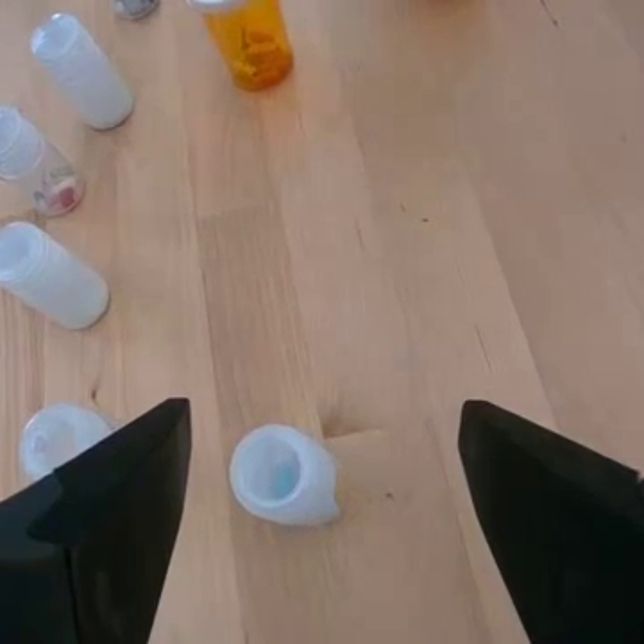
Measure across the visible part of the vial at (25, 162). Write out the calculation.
Real size ~ 3.0 cm
Opposite edges: (7, 181), (46, 142)
Size in the image = sqrt((46 - 7)**2 + (181 - 142)**2) = 55 px
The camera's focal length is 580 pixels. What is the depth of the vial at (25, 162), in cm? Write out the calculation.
Depth = focal length * real size / size in the image = 580 * 3.0 / 55 = 31.6 cm
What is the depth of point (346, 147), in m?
0.309
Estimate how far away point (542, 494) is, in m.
0.080
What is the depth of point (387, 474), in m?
0.245
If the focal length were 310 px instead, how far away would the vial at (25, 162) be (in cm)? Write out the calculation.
Depth = focal length * real size / size in the image = 310 * 3.0 / 55 = 16.9 cm
